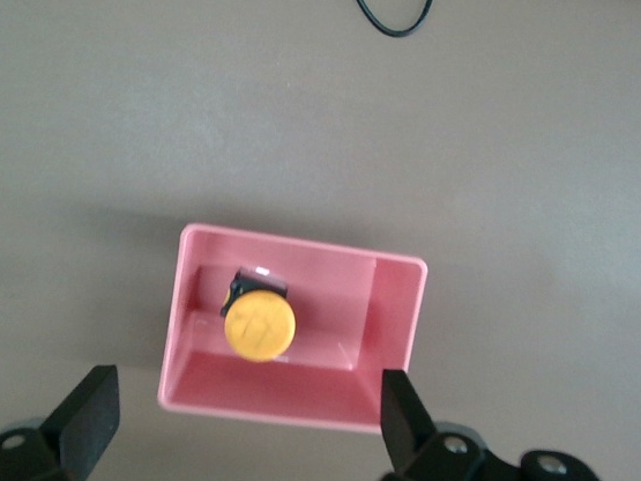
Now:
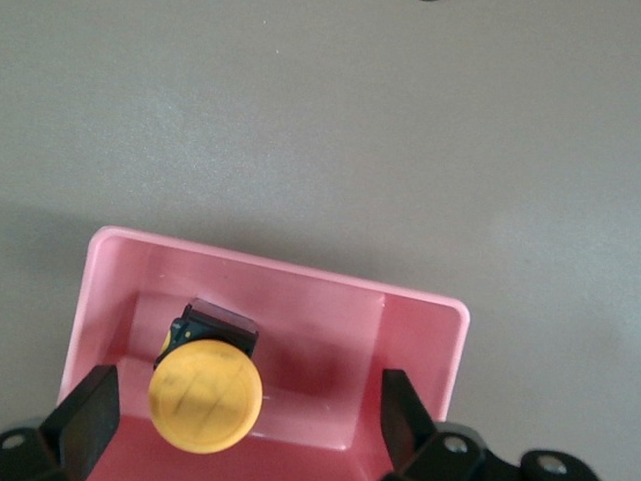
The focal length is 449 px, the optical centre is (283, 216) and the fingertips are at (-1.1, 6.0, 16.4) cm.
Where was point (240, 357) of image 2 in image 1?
[280, 300]
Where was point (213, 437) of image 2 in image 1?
[266, 350]
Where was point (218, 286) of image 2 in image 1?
[257, 257]
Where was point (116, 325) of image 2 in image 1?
[191, 289]
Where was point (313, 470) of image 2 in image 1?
[330, 382]
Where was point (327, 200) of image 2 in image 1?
[330, 190]
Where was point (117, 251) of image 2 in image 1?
[193, 239]
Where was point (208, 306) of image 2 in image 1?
[250, 272]
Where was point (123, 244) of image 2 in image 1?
[196, 234]
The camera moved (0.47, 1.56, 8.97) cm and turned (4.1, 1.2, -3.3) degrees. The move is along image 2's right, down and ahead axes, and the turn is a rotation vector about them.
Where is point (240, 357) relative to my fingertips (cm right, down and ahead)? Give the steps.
In image 1: (280, 300)
Lens distortion: small
Corrected for the turn = (280, 300) rotated by (-4.1, -1.2, 3.3) degrees = (265, 333)
Disparity in x = 265 - 240 = 25 px
Pixels from centre = 265 - 283 = -18 px
Depth = (focal length × move right - pixels from centre × move ahead) / disparity = (449 × 0.47 - (-18) × 8.97) / 25 = (211.03 - (-161.46)) / 25 = 372.49 / 25 = 14.9 cm
Right of the camera = (x - centre x) × depth / focal length = (240 - 283) × 14.9 / 449 = -1.4 cm
Down from the camera = (y - centre y) × depth / focal length = (357 - 216) × 14.9 / 449 = 4.7 cm
Offset = (right, down, depth) - fingertips = (-1.4, 4.7, 14.9) - (-1.1, 6.0, 16.4) = (-0.3, -1.3, -1.5) cm
Between the fingers? maybe
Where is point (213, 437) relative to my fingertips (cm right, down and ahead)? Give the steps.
In image 1: (266, 350)
Lens distortion: small
Corrected for the turn = (266, 350) rotated by (-4.1, -1.2, 3.3) degrees = (247, 384)
Disparity in y = 384 - 437 = -53 px
Pixels from centre = 384 - 216 = 168 px
Depth = (focal length × move down - pixels from centre × move ahead) / disparity = (449 × 1.56 - 168 × 8.97) / (-53) = (700.44 - 1506.96) / (-53) = -806.52 / (-53) = 15.2 cm
Right of the camera = (x - centre x) × depth / focal length = (213 - 283) × 15.2 / 449 = -2.4 cm
Down from the camera = (y - centre y) × depth / focal length = (437 - 216) × 15.2 / 449 = 7.5 cm
Offset = (right, down, depth) - fingertips = (-2.4, 7.5, 15.2) - (-1.1, 6.0, 16.4) = (-1.3, 1.5, -1.2) cm
Between the fingers? maybe
